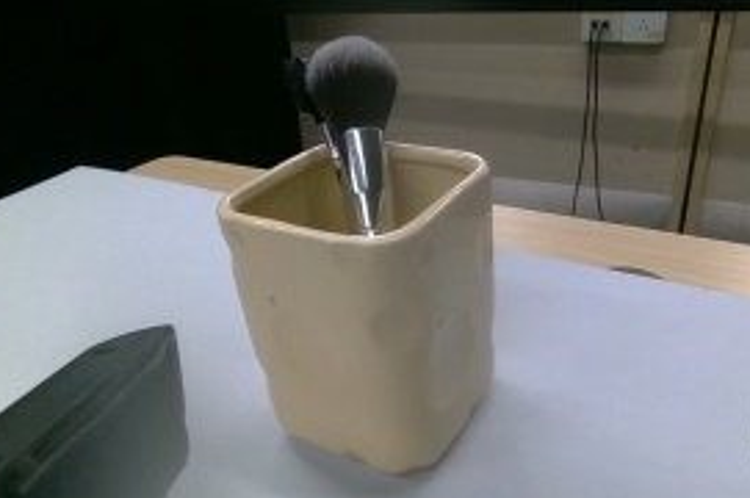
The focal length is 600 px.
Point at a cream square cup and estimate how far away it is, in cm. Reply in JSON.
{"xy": [366, 308], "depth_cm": 19.0}
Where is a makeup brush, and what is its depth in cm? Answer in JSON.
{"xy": [350, 65], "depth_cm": 22.7}
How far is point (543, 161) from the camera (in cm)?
149.2
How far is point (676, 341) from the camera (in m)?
0.298
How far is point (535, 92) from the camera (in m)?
1.405
